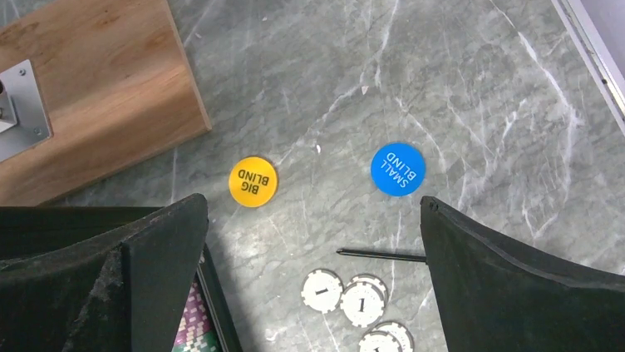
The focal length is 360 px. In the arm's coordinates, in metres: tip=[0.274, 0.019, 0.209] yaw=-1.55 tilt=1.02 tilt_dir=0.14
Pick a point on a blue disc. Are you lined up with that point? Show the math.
Blue disc: at (398, 169)
Where the gripper would land if lowered vertically: (359, 206)
Gap right in the image ≈ 0.037 m
Gap up in the image ≈ 0.034 m
Image right, in the arm's axes = (cos(yaw), sin(yaw)) = (cos(-1.55), sin(-1.55)) = (0.021, -1.000)
Image up, in the arm's axes = (-sin(yaw), cos(yaw)) = (1.000, 0.021)
Move = gap right × image right + gap up × image up = 0.037 × (0.021, -1.000) + 0.034 × (1.000, 0.021) = (0.035, -0.036) m
Goal = tip + move = (0.274, 0.019) + (0.035, -0.036) = (0.309, -0.017) m
Distance to move = √(0.035² + (-0.036)²) = 0.050 m
Lined up (within 0.02 m)? 0.050 ≥ 0.02, so no
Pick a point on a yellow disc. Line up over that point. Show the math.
Yellow disc: at (253, 176)
Where the gripper would land if lowered vertically: (359, 206)
Gap right in the image ≈ -0.105 m
Gap up in the image ≈ 0.030 m
Image right, in the arm's axes = (cos(yaw), sin(yaw)) = (cos(-1.55), sin(-1.55)) = (0.021, -1.000)
Image up, in the arm's axes = (-sin(yaw), cos(yaw)) = (1.000, 0.021)
Move = gap right × image right + gap up × image up = -0.105 × (0.021, -1.000) + 0.030 × (1.000, 0.021) = (0.028, 0.106) m
Goal = tip + move = (0.274, 0.019) + (0.028, 0.106) = (0.302, 0.125) m
Distance to move = √(0.028² + 0.106²) = 0.110 m
Lined up before the move (within 0.02 m)? 0.110 ≥ 0.02, so no
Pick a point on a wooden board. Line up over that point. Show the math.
Wooden board: at (97, 40)
Where the gripper would land if lowered vertically: (359, 206)
Gap right in the image ≈ -0.290 m
Gap up in the image ≈ 0.184 m
Image right, in the arm's axes = (cos(yaw), sin(yaw)) = (cos(-1.55), sin(-1.55)) = (0.021, -1.000)
Image up, in the arm's axes = (-sin(yaw), cos(yaw)) = (1.000, 0.021)
Move = gap right × image right + gap up × image up = -0.290 × (0.021, -1.000) + 0.184 × (1.000, 0.021) = (0.178, 0.294) m
Goal = tip + move = (0.274, 0.019) + (0.178, 0.294) = (0.452, 0.313) m
Distance to move = √(0.178² + 0.294²) = 0.344 m
Lined up before the move (within 0.02 m)? 0.344 ≥ 0.02, so no
